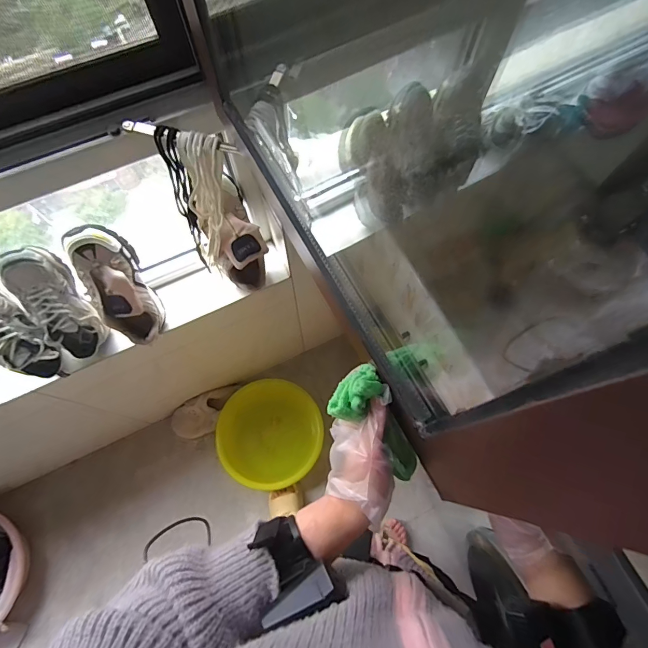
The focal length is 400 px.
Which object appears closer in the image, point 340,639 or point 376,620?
point 340,639

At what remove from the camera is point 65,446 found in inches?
52.49

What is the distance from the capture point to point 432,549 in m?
1.287

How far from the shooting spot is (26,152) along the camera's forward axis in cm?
57.7

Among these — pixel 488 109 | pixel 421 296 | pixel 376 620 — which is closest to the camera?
pixel 376 620

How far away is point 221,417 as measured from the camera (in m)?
1.352

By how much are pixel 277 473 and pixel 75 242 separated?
0.975m

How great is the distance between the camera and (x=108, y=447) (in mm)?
1432

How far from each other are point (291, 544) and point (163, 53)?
25.45 inches

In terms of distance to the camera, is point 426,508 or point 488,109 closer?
point 488,109

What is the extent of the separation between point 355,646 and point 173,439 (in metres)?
1.381

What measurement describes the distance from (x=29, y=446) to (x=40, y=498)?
23.7 centimetres

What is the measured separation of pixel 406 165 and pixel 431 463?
0.713 meters

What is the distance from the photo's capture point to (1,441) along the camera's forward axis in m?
1.165

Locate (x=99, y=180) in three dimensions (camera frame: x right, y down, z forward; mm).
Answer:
(-494, -317, 875)

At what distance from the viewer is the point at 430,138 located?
870mm

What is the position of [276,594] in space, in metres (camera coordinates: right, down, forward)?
(-0.041, 0.230, 0.337)

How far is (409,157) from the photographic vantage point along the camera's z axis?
886mm

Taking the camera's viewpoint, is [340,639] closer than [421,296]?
Yes

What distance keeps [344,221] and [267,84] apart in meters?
0.487

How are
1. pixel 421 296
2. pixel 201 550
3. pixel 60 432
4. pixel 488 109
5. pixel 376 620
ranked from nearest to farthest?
pixel 376 620
pixel 201 550
pixel 421 296
pixel 488 109
pixel 60 432

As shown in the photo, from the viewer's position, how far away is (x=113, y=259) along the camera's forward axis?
0.732m

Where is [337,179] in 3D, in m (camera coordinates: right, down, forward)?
(0.034, -0.374, 1.026)
